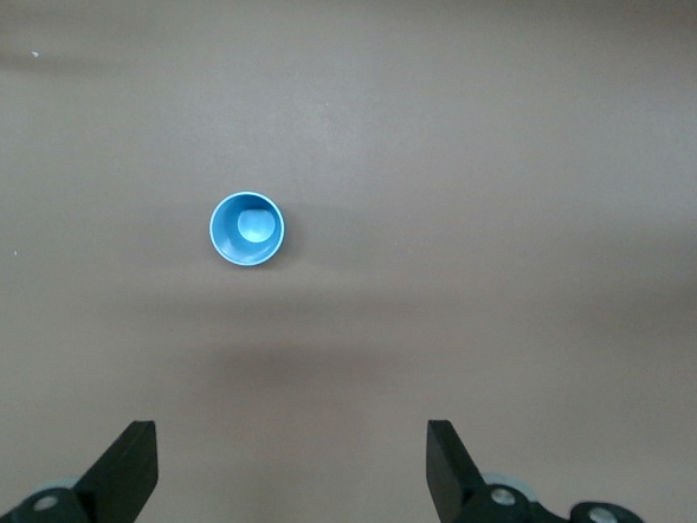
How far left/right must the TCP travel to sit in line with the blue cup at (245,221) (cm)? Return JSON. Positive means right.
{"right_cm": -8.9}
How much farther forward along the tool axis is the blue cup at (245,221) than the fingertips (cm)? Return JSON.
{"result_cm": 43.5}
